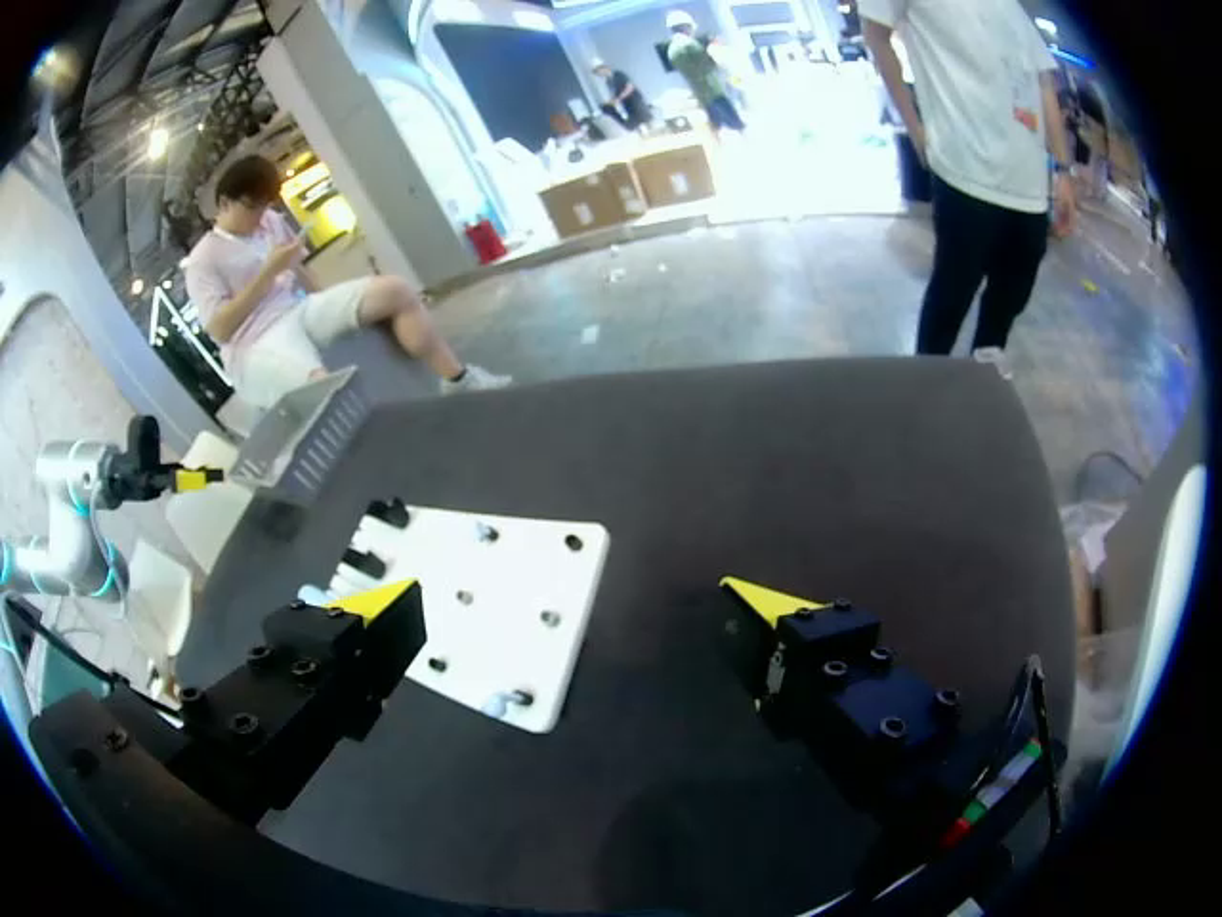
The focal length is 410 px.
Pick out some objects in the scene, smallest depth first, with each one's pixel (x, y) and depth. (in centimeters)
- white board with holes: [508, 602]; 28.5 cm
- black plastic peg: [369, 564]; 33.4 cm
- gray metal basket: [291, 453]; 46.8 cm
- cardboard box: [678, 174]; 245.6 cm
- cardboard box: [613, 195]; 262.6 cm
- red fire extinguisher: [487, 243]; 317.1 cm

